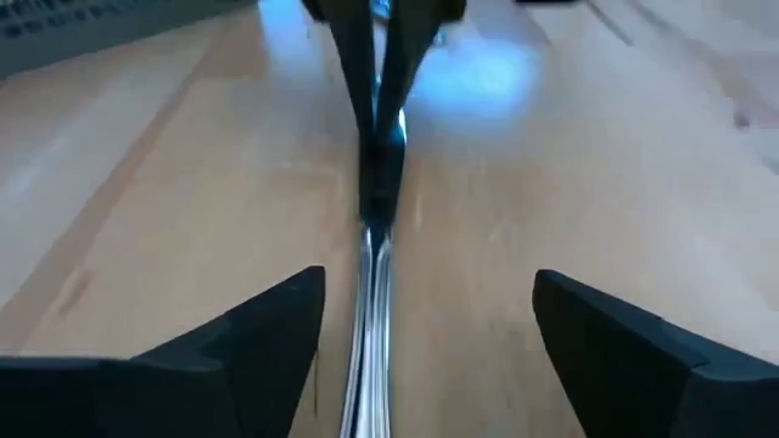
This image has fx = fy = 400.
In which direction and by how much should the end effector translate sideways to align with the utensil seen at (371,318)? 0.7 inches to the left.
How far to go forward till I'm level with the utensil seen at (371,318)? 0.3 inches.
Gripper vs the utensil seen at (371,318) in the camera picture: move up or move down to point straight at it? Down.
